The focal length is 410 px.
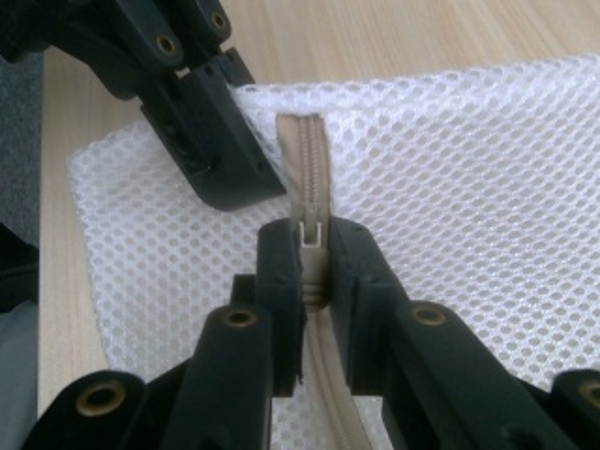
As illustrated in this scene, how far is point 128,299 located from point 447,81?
11.4 cm

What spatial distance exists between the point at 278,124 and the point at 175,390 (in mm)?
68

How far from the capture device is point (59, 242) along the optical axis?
148 mm

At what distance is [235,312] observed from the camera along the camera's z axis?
0.07m

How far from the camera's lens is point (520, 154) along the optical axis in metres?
0.13

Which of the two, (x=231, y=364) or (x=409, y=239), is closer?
(x=231, y=364)

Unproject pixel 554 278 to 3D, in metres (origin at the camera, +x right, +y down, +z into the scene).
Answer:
(0.083, 0.018, 0.139)

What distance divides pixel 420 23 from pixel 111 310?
17.2 centimetres

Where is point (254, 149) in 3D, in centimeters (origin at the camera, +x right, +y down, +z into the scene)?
(-1.2, -1.9, 10.1)

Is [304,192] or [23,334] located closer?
[304,192]

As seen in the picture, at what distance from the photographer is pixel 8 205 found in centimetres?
82.1

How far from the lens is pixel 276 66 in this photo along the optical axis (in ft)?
0.58

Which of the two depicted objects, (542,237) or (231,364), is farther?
(542,237)

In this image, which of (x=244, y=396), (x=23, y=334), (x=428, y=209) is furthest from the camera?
(x=23, y=334)

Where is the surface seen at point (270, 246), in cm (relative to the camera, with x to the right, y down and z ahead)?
(-0.6, 0.4, 8.4)

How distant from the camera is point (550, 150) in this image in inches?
5.07

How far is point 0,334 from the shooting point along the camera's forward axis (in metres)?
0.20

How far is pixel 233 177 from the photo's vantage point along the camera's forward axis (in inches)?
3.99

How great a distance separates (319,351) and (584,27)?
181 mm

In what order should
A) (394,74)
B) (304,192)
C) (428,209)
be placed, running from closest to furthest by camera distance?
(304,192) → (428,209) → (394,74)

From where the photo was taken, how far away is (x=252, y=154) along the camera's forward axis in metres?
0.10

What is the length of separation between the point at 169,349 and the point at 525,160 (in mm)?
118
